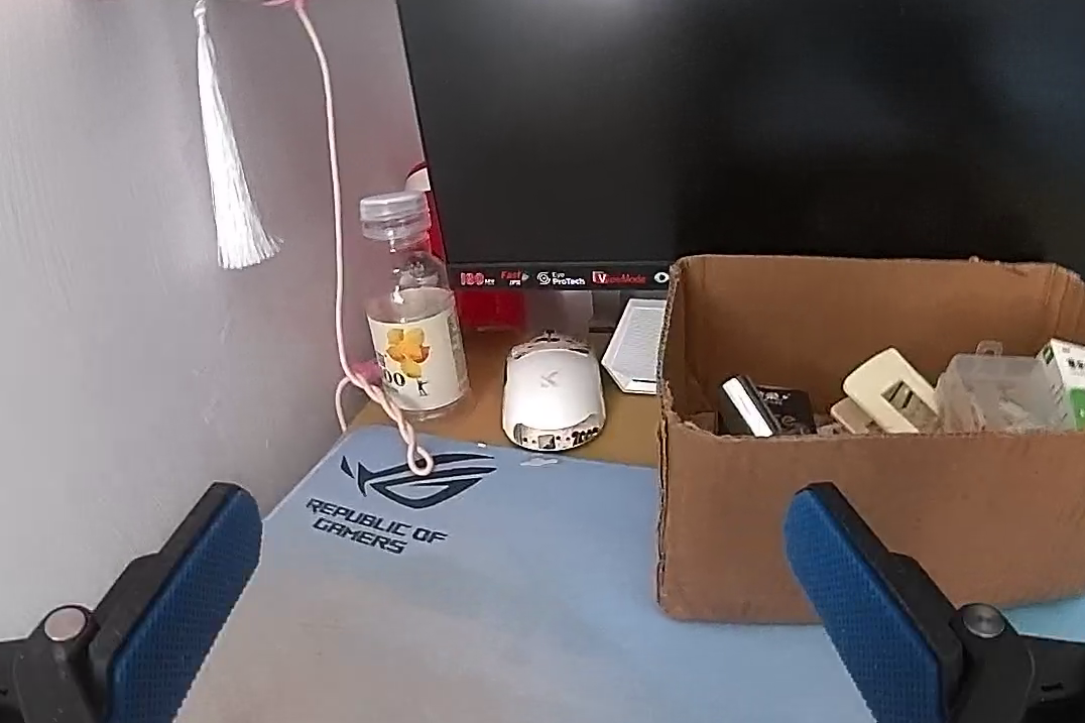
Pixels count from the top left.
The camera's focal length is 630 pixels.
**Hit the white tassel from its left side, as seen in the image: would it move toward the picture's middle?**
yes

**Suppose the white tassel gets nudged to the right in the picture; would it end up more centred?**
yes

